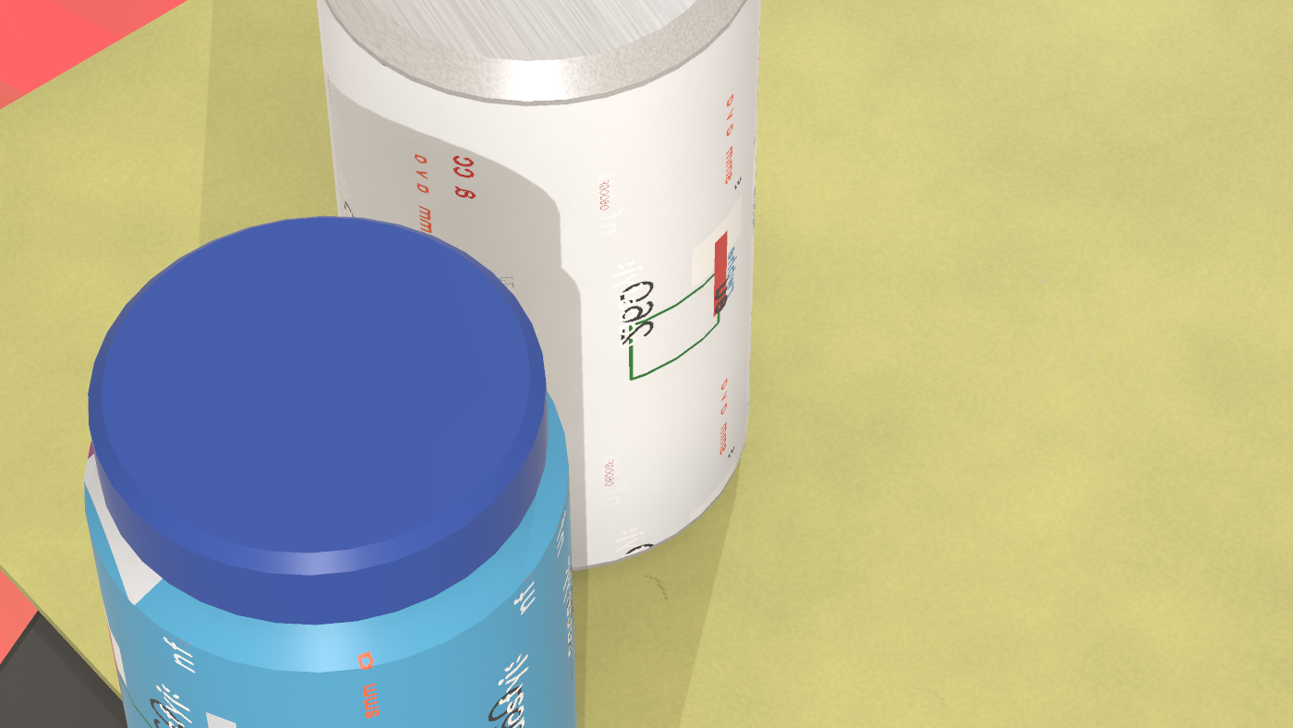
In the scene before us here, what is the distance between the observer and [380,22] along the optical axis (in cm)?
54.5

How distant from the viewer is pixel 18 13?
195.1cm

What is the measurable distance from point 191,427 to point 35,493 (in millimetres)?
155

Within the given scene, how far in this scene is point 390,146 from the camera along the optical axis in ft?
1.83

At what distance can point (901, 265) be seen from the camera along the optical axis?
0.67 metres

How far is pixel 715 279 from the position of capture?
1.937 ft

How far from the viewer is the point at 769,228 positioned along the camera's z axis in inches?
26.77

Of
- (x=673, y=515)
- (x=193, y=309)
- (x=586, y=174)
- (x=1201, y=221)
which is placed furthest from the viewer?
(x=1201, y=221)

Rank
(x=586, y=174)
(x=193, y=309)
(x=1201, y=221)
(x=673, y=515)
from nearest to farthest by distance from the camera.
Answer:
(x=193, y=309) → (x=586, y=174) → (x=673, y=515) → (x=1201, y=221)

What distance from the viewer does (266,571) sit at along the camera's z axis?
1.585ft

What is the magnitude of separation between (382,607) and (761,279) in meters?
0.20

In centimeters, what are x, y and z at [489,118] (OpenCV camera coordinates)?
(-2.2, -3.5, 54.3)

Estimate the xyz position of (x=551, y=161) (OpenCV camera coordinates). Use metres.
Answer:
(-0.014, -0.029, 0.549)

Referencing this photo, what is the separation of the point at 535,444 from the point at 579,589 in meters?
0.14

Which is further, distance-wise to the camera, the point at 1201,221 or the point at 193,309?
the point at 1201,221

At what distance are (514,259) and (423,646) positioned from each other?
8.7 centimetres

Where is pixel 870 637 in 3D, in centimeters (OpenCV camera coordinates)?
(3.7, 4.5, 62.4)

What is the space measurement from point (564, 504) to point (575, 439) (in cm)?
8.8

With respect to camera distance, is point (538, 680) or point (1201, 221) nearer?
point (538, 680)

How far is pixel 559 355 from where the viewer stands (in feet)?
1.92

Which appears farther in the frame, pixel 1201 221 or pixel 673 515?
pixel 1201 221

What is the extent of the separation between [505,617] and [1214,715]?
0.515ft

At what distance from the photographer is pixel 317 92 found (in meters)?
0.70
